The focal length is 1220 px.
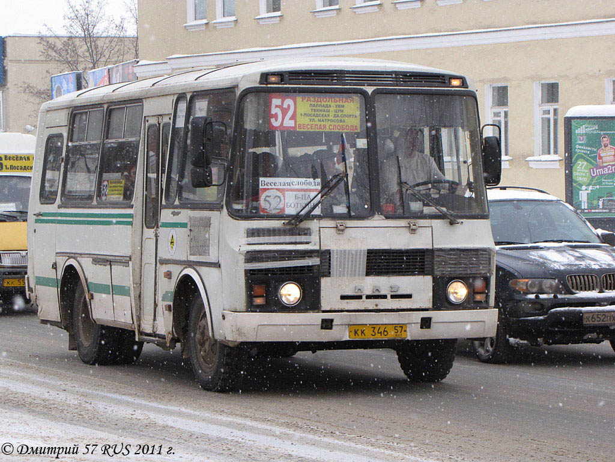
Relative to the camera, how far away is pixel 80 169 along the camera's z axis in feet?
42.7

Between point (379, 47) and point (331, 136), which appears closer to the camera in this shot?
point (331, 136)

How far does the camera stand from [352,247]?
9.90 meters

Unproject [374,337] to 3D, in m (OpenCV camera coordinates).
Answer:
(0.54, 0.87, 9.93)

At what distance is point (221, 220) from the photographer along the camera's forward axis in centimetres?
991

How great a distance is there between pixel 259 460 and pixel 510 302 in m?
5.74

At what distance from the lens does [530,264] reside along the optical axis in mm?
12555

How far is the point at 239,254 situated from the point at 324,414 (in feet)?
4.82

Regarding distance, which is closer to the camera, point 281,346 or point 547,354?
point 281,346

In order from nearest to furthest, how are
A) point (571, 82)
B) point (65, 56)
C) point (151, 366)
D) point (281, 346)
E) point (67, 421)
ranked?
point (67, 421) → point (281, 346) → point (151, 366) → point (571, 82) → point (65, 56)

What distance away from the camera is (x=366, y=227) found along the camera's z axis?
9.95 m

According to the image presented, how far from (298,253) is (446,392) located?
6.25 feet

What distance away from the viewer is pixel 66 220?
13.1 m

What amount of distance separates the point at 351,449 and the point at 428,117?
365 cm

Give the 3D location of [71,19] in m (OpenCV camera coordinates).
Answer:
(-11.00, -9.85, 57.00)

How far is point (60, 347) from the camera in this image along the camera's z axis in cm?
1450

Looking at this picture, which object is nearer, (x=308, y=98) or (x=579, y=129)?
(x=308, y=98)

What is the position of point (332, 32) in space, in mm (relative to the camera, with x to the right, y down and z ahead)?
(675, -5357, 33062)

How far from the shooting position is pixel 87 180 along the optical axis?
12.8 m

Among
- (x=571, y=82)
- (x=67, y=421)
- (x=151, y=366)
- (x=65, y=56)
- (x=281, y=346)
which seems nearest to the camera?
(x=67, y=421)

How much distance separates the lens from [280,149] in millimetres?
9867

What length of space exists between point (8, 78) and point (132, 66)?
1126 inches

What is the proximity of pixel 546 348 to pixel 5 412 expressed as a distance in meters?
7.49
